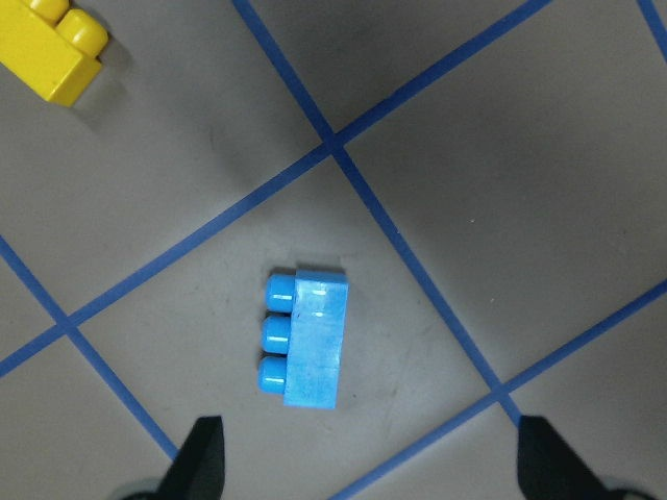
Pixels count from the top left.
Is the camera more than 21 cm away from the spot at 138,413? yes
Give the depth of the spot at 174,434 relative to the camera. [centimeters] 37.6 cm
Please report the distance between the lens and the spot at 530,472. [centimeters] 13.5 cm
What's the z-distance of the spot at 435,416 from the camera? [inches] 15.2 in
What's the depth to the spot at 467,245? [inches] 14.3 in
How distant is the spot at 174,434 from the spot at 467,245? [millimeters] 269 mm
